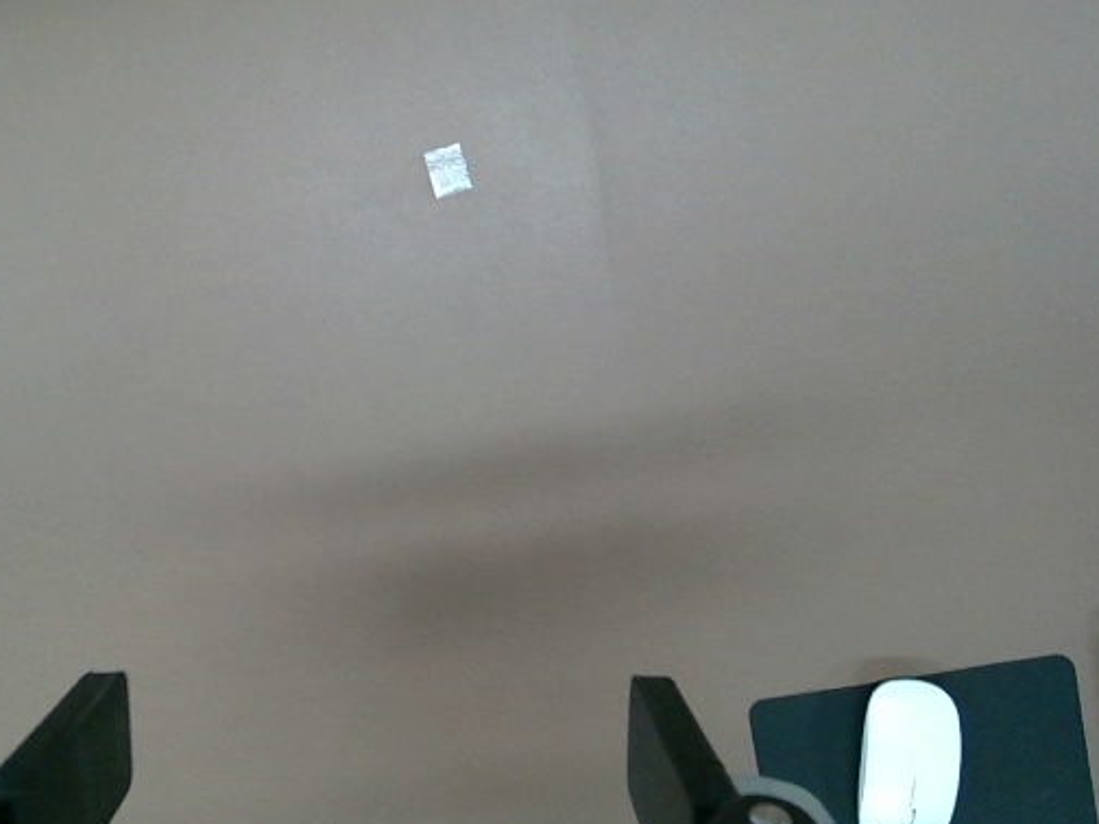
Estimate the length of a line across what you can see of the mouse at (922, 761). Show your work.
Actual span ≈ 6.1 cm
Opposite edges: (860, 761), (960, 761)
Span in the image = 960 - 860 = 100 px
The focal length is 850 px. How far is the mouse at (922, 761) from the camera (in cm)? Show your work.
Depth = focal length × actual span / span in the image = 850 × 6.1 / 100 = 51.9 cm
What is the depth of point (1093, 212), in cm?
50.4
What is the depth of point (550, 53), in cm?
52.0
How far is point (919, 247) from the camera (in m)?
0.516
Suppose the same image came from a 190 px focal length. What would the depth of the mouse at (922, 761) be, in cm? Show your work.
Depth = focal length × actual span / span in the image = 190 × 6.1 / 100 = 11.6 cm
